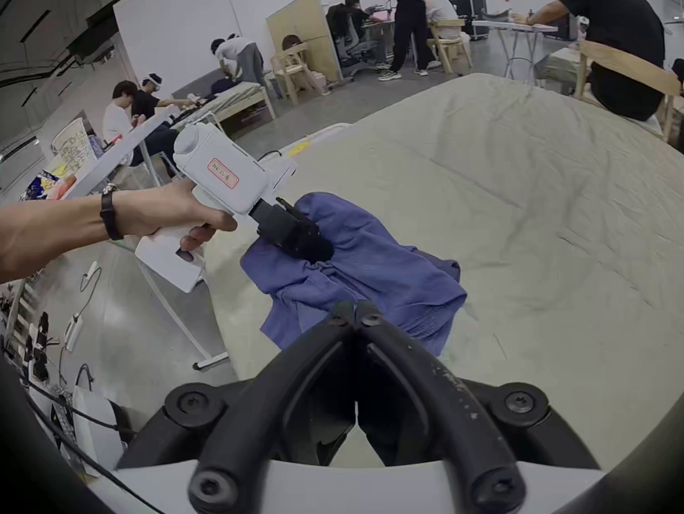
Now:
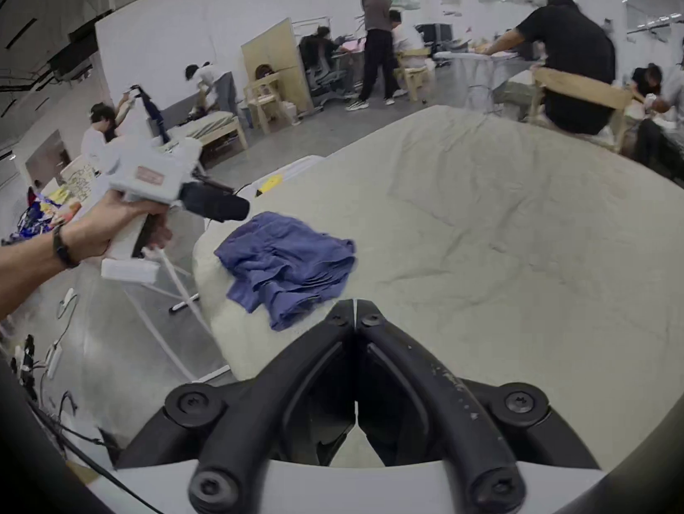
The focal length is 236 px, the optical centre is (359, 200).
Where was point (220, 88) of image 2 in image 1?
[243, 60]
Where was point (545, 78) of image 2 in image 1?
[592, 53]
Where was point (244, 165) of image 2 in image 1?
[272, 134]
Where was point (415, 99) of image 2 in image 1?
[451, 71]
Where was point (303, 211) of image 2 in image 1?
[331, 180]
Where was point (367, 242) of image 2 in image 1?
[408, 220]
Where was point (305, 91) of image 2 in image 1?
[335, 61]
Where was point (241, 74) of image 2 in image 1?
[267, 46]
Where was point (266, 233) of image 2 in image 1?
hidden
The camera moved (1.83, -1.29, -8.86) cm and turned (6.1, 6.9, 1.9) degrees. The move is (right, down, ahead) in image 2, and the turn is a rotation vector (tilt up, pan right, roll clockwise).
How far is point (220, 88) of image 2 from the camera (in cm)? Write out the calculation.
Same point in image 1: (243, 60)
Lens distortion: too large to triangulate
Depth: about 280.5 cm
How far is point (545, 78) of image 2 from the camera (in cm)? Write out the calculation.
Same point in image 1: (592, 53)
Lens distortion: too large to triangulate
Depth: about 74.7 cm
